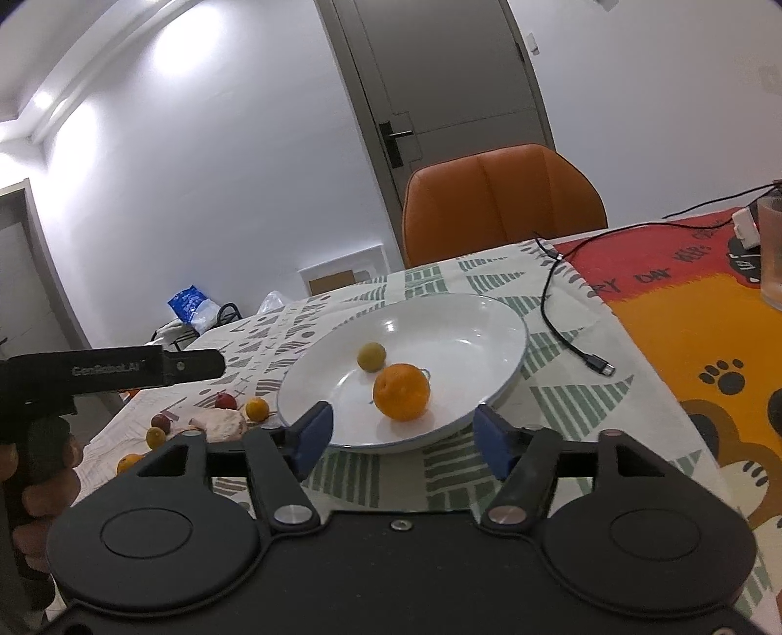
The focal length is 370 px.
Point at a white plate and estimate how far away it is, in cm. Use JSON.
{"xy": [468, 340], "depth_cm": 32.8}
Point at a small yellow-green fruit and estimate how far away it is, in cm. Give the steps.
Pixel: (370, 360)
Endpoints: (368, 371), (374, 342)
Apparent span = √((374 − 368)² + (371 − 342)²) = 30 px
Actual span ≈ 2.8 cm
Depth = focal length × actual span ÷ apparent span = 370 × 2.8 ÷ 30 = 34.5 cm
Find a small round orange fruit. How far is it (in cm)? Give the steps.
Pixel: (400, 391)
Endpoints: (373, 383), (428, 399)
Apparent span = √((428 − 373)² + (399 − 383)²) = 57 px
Actual span ≈ 4.1 cm
Depth = focal length × actual span ÷ apparent span = 370 × 4.1 ÷ 57 = 26.6 cm
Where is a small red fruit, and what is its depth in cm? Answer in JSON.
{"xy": [226, 402], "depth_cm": 36.4}
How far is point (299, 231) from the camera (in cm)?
183.8
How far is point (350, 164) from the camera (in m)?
1.682
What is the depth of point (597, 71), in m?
0.882
